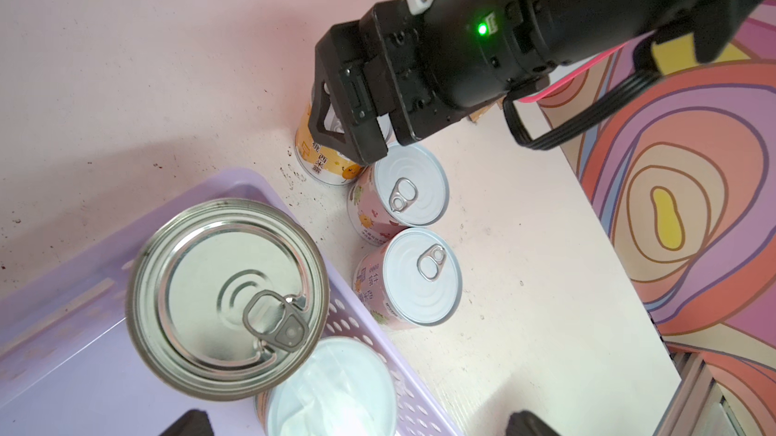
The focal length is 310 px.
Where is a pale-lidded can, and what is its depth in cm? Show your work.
Location: (227, 294)
Edges: (158, 230), (296, 368)
Apparent span = √((296 - 158)² + (368 - 230)²) = 195 px
Actual span ≈ 8.5 cm
Distance = focal length · actual span / apparent span = 310 · 8.5 / 195 = 13.5 cm
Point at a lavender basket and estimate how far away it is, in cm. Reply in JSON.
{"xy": [37, 399], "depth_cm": 18.6}
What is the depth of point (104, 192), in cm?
22.6
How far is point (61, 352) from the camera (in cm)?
19.1
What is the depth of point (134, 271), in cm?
13.1
